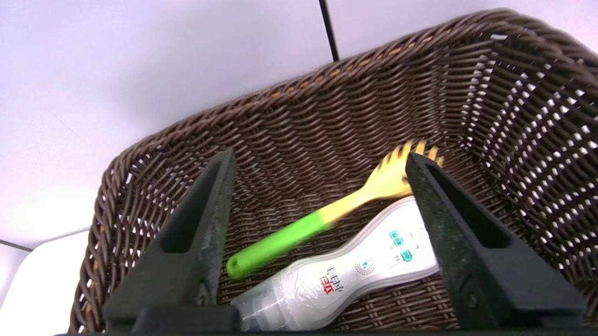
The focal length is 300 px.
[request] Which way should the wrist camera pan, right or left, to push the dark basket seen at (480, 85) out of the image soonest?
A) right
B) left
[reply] B)
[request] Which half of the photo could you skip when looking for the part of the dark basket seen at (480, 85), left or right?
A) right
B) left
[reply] B)
